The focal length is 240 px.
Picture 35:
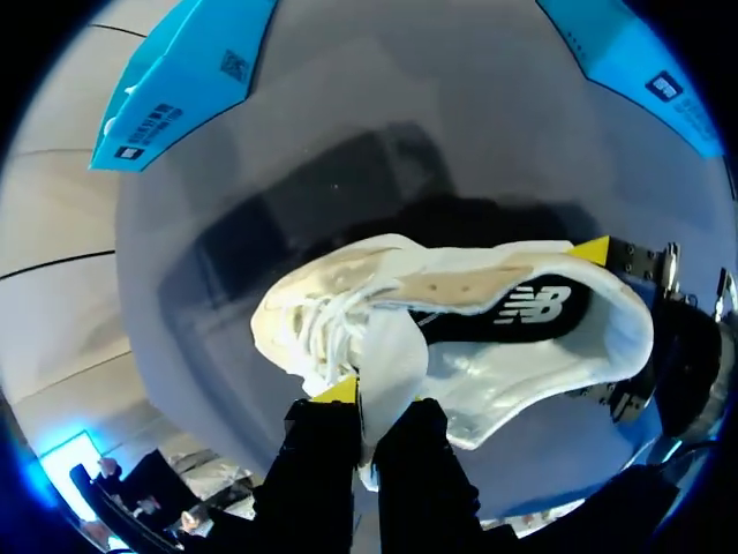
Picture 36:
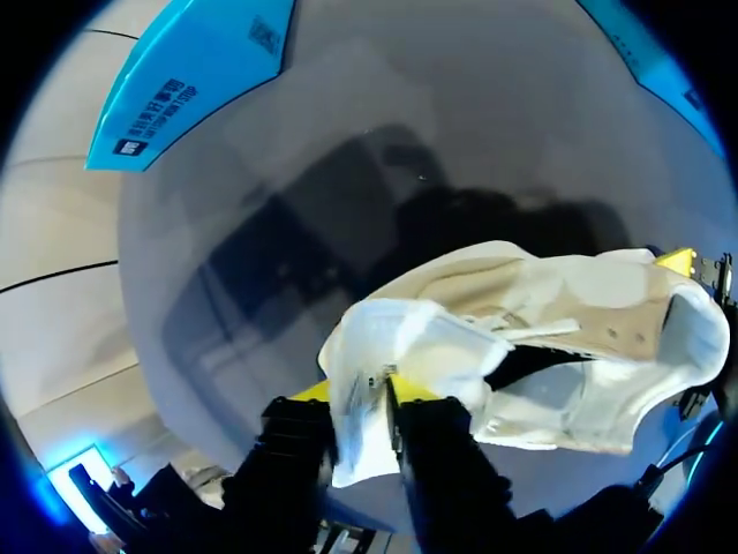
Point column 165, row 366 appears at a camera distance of 337 mm.
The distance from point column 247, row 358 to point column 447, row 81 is 327 mm.
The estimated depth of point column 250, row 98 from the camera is 187 mm.
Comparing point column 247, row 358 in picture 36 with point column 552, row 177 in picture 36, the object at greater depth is point column 247, row 358 in picture 36.
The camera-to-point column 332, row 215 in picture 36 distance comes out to 181 mm.
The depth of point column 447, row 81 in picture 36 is 134 mm.
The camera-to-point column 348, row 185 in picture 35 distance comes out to 202 mm.
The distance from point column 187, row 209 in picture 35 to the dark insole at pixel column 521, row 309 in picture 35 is 405 mm.
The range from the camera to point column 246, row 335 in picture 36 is 232 mm.
